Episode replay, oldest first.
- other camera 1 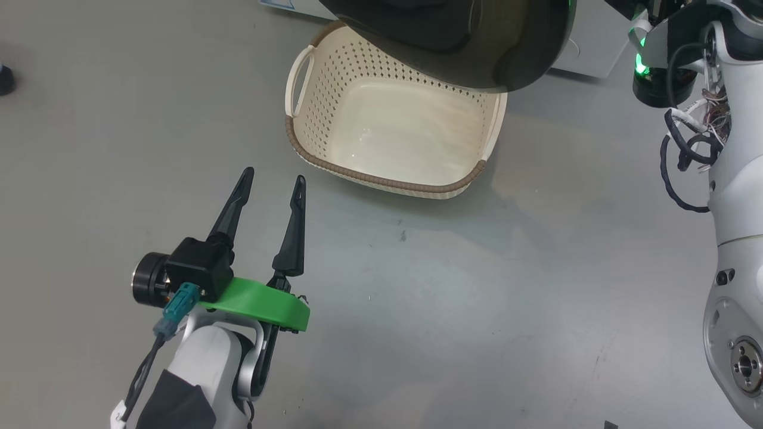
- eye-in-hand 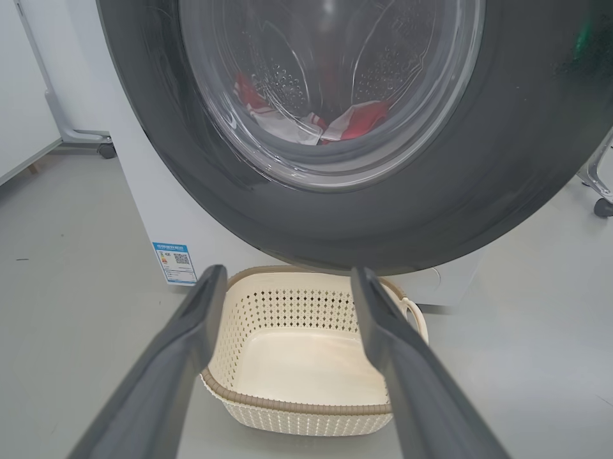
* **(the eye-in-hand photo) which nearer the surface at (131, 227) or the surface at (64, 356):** the surface at (64, 356)
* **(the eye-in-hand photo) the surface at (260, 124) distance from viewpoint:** 39.6 cm
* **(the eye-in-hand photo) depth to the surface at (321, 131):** 41.7 cm
